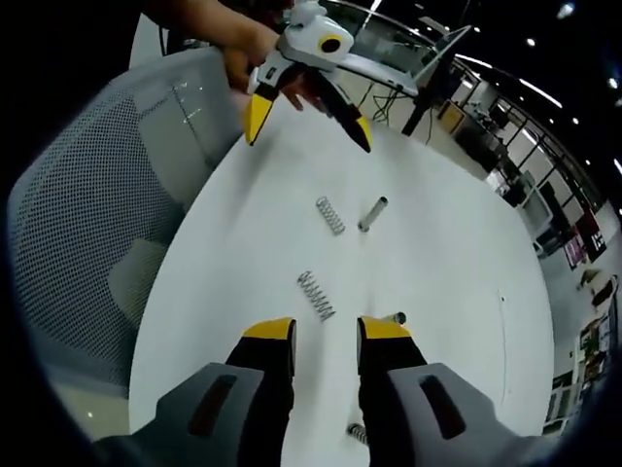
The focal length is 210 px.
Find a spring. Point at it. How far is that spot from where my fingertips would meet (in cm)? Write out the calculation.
Where the fingertips would meet: pixel (325, 324), depth ≈ 12.5 cm
Spring: pixel (307, 282), depth ≈ 20.6 cm
Ahead = object depth - fingertip depth = 20.6 - 12.5 = 8.1 cm
Right of the fingertips ≈ -1.6 cm
Down from the fingertips ≈ -0.8 cm
Distance = √(ahead² + right² + down²) = √(8.1² + (-1.6)² + (-0.8)²) = 8.3 cm
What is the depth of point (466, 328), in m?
0.230
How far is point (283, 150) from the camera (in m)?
0.321
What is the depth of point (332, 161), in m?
0.342
